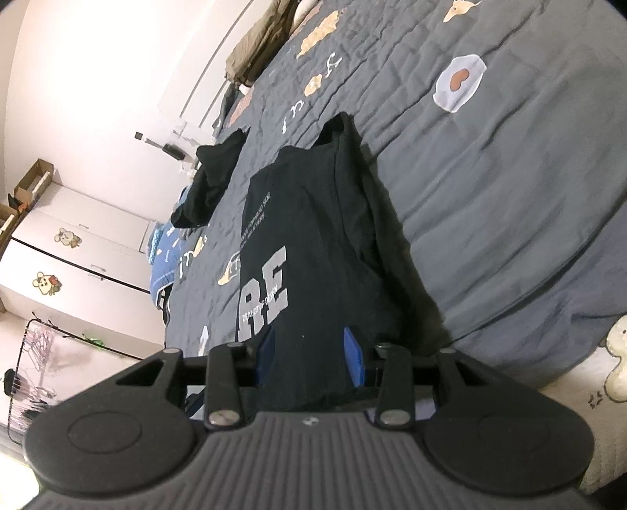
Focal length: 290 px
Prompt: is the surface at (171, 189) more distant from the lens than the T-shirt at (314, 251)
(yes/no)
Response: Yes.

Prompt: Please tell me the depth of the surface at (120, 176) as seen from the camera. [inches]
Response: 80.6 inches.

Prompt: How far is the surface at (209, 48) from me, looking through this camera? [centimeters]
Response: 135.7 centimeters.

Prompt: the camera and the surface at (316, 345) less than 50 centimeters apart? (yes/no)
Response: Yes.

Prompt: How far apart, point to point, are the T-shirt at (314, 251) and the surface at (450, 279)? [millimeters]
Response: 121 millimeters.

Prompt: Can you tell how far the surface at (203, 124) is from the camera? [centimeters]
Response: 179.3 centimeters.

